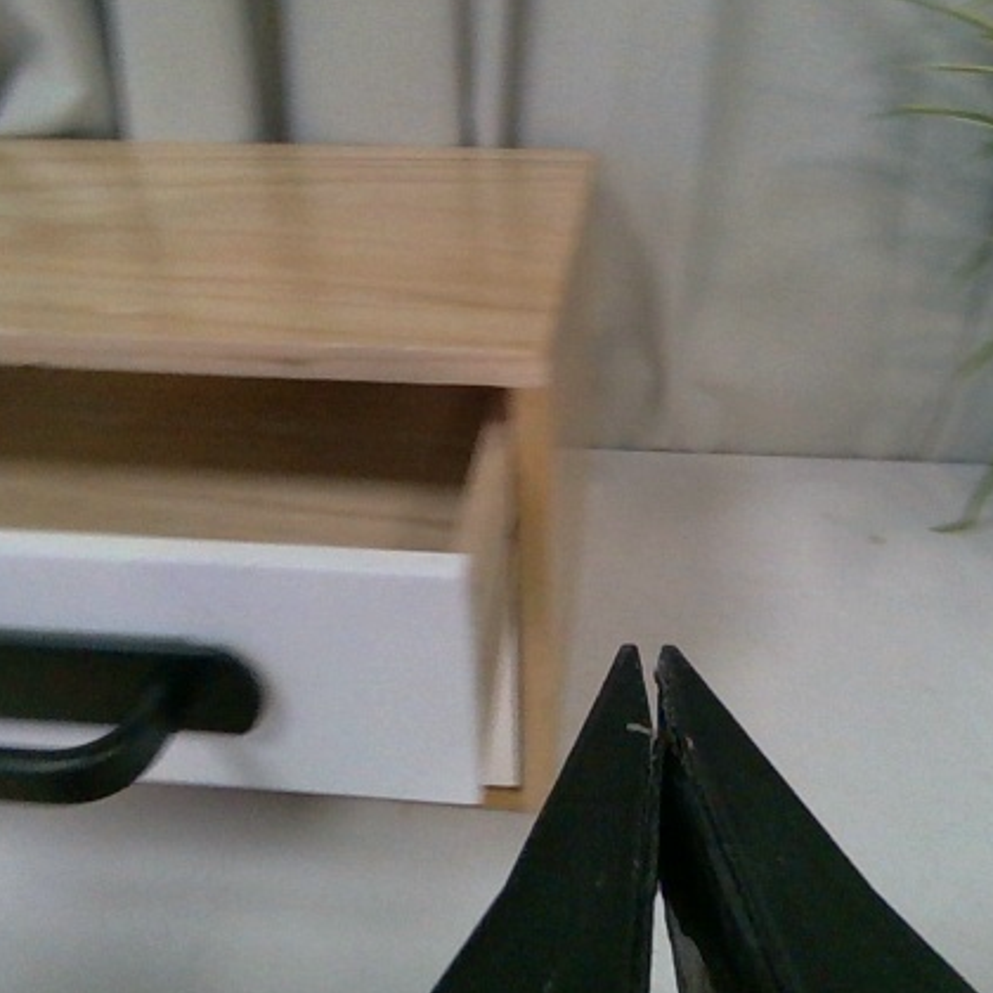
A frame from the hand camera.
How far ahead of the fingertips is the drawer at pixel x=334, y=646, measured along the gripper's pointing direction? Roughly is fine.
Approx. 9 centimeters.

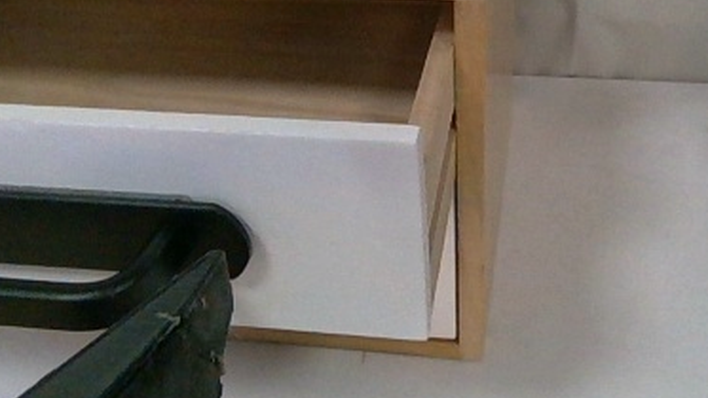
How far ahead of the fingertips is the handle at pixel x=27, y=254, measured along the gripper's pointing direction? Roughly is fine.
Approx. 10 centimeters.

